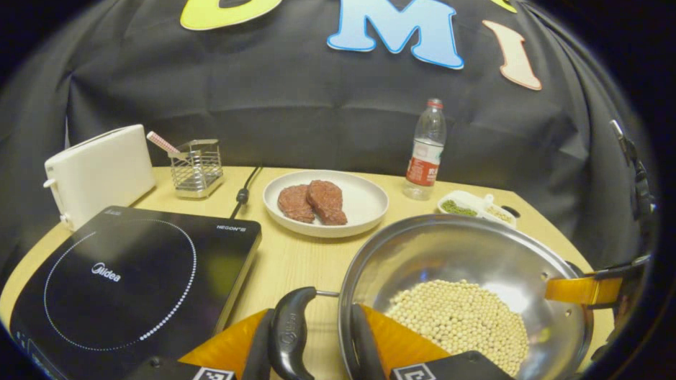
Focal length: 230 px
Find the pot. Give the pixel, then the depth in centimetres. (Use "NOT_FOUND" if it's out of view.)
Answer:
(467,288), 23cm
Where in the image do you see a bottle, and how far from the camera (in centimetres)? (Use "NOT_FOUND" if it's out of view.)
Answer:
(425,151), 44cm
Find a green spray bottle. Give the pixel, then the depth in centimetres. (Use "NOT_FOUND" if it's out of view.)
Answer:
NOT_FOUND
